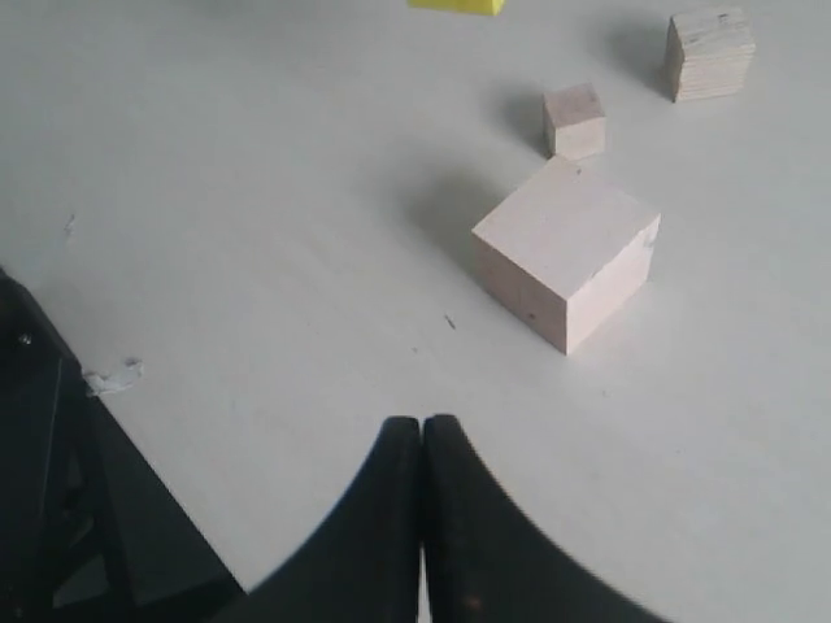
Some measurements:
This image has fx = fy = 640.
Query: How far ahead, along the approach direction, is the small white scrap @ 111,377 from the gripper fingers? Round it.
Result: About 0.34 m.
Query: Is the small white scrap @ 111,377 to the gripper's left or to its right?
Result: That's left.
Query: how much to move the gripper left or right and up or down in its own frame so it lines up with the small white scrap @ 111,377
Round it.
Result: Go 0.23 m left and 0.16 m down.
